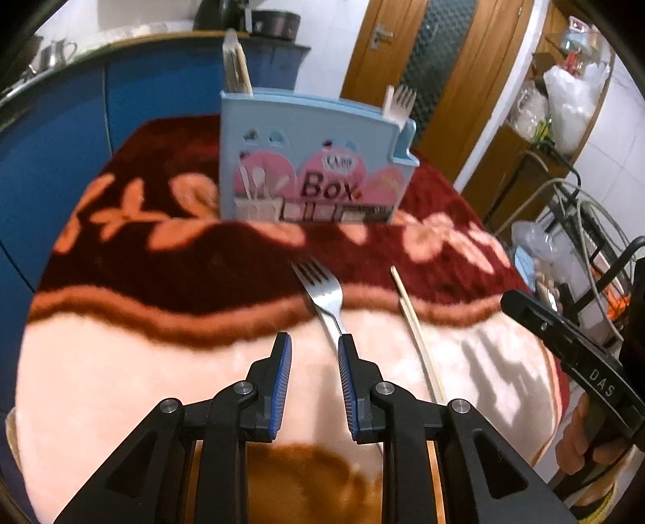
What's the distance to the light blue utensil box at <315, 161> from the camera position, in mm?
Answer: 186
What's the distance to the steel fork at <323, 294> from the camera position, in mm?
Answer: 168
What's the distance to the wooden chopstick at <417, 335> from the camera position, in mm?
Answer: 174
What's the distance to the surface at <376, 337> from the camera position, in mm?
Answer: 169
